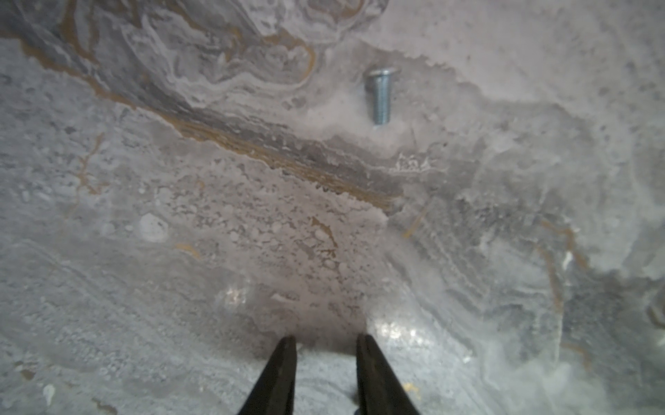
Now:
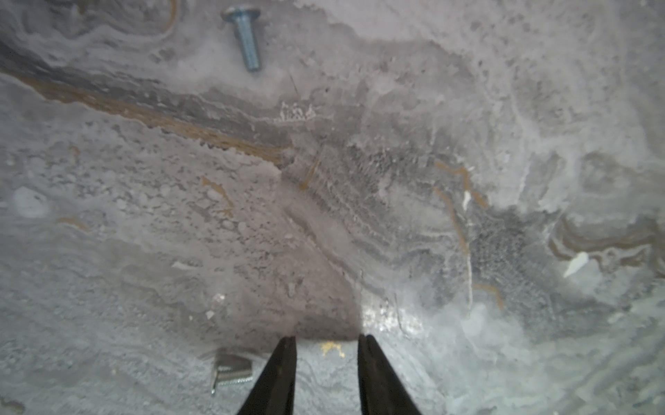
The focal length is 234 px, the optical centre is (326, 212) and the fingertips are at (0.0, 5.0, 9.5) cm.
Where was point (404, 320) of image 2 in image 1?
[485, 371]
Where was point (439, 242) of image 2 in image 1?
[533, 299]
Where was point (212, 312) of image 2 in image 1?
[301, 343]
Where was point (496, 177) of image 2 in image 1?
[602, 240]
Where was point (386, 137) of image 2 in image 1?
[496, 193]
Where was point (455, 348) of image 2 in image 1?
[532, 403]
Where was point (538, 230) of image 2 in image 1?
[638, 296]
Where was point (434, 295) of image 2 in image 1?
[520, 350]
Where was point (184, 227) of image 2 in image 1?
[288, 262]
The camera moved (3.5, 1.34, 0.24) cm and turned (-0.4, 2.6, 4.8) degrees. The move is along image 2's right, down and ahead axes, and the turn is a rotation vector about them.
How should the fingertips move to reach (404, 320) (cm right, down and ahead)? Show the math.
In image 1: (485, 371)
Lens distortion: small
Corrected for the turn = (485, 371) rotated by (0.4, -2.6, -4.8) degrees = (481, 351)
Parallax in x = 481 - 404 = 77 px
Pixels from centre = 481 - 326 = 155 px
Depth = (focal length · move right - pixels from centre · move ahead) / parallax = (234 · 3.5 - 155 · 0.24) / 77 = (819 - 37.2) / 77 = 781.8 / 77 = 10.2 cm
Right of the camera ≈ 3.4 cm
Down from the camera ≈ 4.4 cm
Offset = (right, down, depth) - fingertips = (3.4, 4.4, 10.2) - (0.0, 5.0, 9.5) = (3.4, -0.6, 0.7) cm
Is that point where the fingertips would close? maybe
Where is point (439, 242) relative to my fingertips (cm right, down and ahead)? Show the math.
In image 1: (533, 299)
Lens distortion: small
Corrected for the turn = (533, 299) rotated by (0.4, -2.6, -4.8) degrees = (520, 277)
Parallax in x = 520 - 439 = 81 px
Pixels from centre = 520 - 326 = 194 px
Depth = (focal length · move right - pixels from centre · move ahead) / parallax = (234 · 3.5 - 194 · 0.24) / 81 = (819 - 46.56) / 81 = 772.44 / 81 = 9.5 cm
Right of the camera = (x - centre x) · depth / focal length = (439 - 326) · 9.5 / 234 = 4.6 cm
Down from the camera = (y - centre y) · depth / focal length = (242 - 212) · 9.5 / 234 = 1.2 cm
Offset = (right, down, depth) - fingertips = (4.6, 1.2, 9.5) - (0.0, 5.0, 9.5) = (4.6, -3.8, 0.0) cm
Is that point where the fingertips would close? no
